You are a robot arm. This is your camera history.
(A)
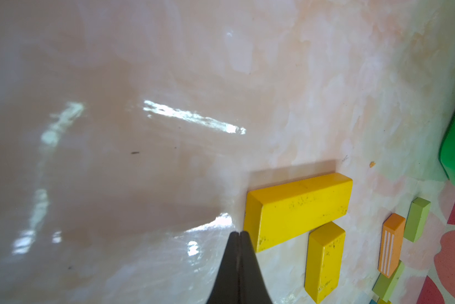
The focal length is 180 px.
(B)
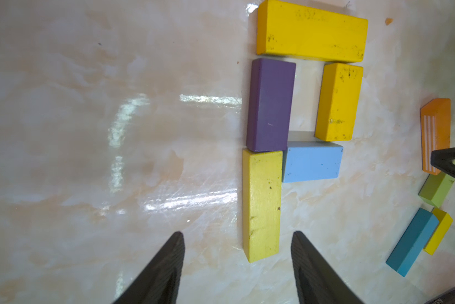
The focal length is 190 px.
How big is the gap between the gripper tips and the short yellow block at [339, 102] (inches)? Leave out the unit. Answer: 4.9
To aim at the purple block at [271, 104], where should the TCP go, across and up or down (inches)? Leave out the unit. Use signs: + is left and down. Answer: (-0.9, -1.9)
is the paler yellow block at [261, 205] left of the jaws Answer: no
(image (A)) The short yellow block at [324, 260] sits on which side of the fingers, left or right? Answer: right
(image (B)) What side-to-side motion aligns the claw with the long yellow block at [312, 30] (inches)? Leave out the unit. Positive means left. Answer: -2.0
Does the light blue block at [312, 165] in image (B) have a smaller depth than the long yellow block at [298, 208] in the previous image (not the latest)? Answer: no
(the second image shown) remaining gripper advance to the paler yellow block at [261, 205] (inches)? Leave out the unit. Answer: 1.8
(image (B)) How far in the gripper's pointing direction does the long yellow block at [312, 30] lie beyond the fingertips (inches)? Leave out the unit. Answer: 3.3
